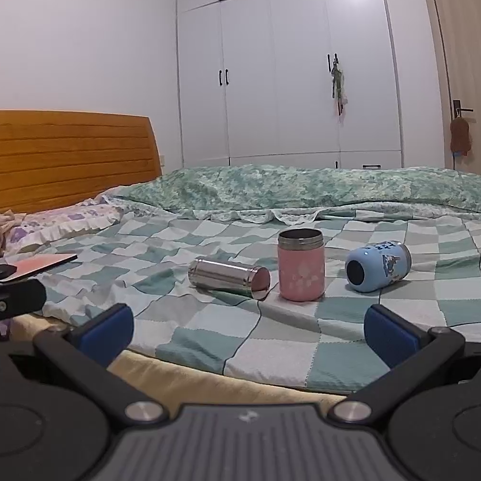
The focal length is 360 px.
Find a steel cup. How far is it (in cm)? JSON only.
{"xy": [229, 277], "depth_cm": 61.6}
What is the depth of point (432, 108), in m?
2.037
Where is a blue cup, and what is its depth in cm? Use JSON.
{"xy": [378, 265], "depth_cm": 57.9}
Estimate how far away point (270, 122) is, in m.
2.507
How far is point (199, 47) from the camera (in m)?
2.604
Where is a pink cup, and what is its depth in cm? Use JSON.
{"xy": [301, 264], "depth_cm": 56.6}
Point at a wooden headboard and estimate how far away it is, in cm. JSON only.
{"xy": [35, 155], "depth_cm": 148.4}
